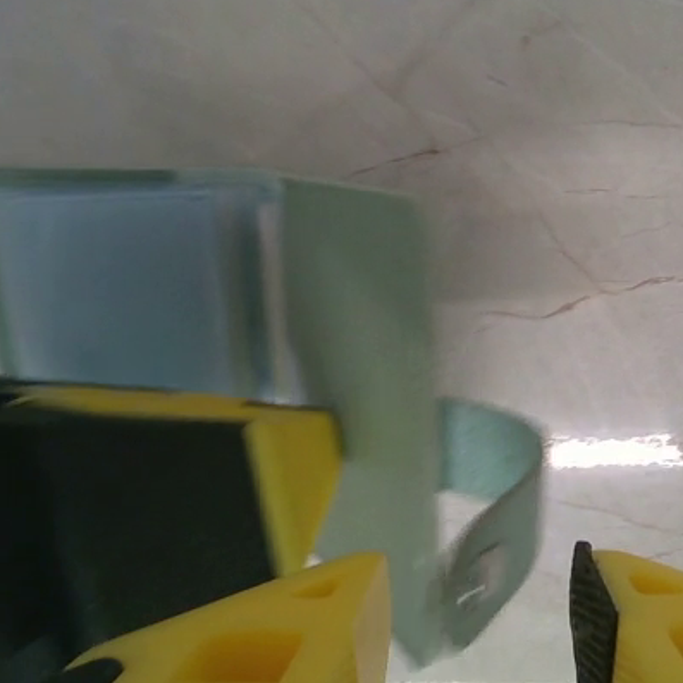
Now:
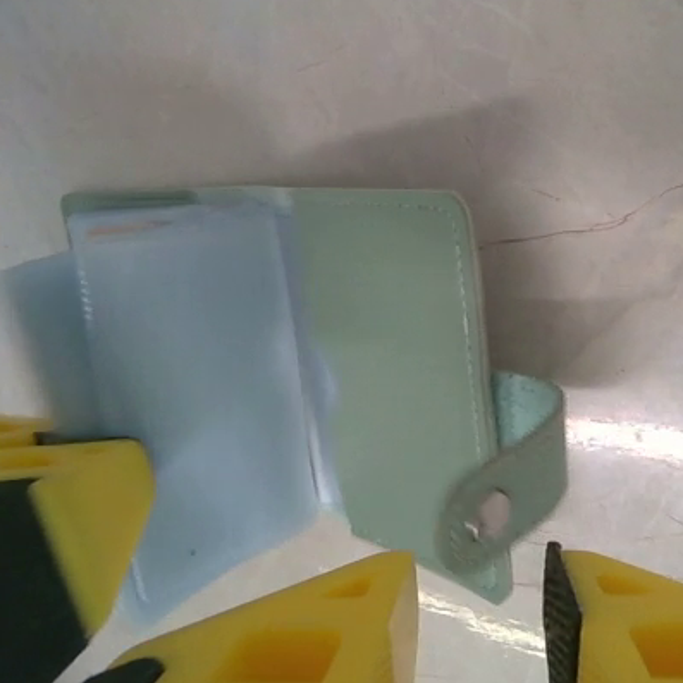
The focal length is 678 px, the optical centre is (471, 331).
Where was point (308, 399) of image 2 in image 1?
hidden
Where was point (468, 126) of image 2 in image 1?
[165, 139]
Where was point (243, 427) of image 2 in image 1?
out of view
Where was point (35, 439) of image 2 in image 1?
moved
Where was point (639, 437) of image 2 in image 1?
hidden
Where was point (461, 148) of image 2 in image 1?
[162, 159]
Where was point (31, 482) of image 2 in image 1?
moved
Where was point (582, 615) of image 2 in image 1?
on the gripper
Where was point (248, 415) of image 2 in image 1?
out of view
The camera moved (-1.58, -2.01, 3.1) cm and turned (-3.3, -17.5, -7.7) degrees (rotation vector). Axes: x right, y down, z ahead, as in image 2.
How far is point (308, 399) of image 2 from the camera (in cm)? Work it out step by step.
Match in image 1: hidden, so can't triangulate
Depth by eye ≈ 18.6 cm
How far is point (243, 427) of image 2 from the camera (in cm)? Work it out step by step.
Match in image 1: out of view, so can't triangulate
Depth by eye ≈ 17.6 cm
